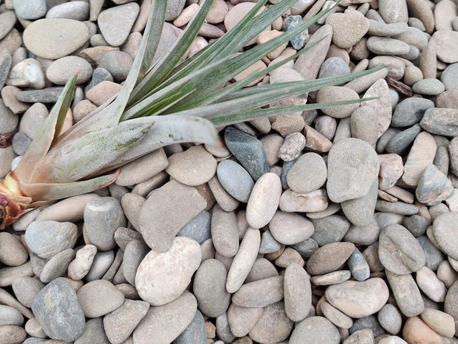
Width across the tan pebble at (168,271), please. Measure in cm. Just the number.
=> 3
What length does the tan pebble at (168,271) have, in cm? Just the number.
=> 5
